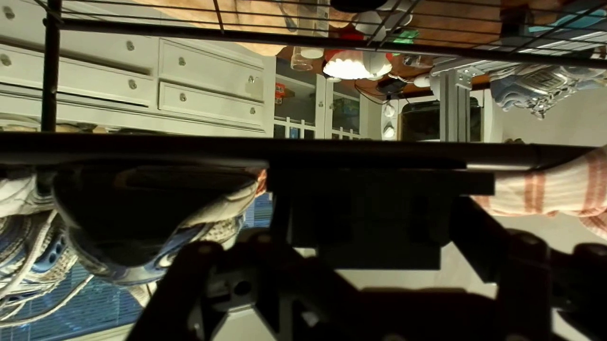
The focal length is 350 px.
(1) depth of the surface at (71, 237)
In metres, please. Number only.
Solution: 0.148
(2) Give the range difference of the surface at (363, 153) relative to the surface at (231, 300). In metres, please. Number only.
Solution: 0.050
(3) What's the spatial distance between the surface at (270, 122) and the surface at (282, 40)? In metres, please. Number only.
Solution: 1.766
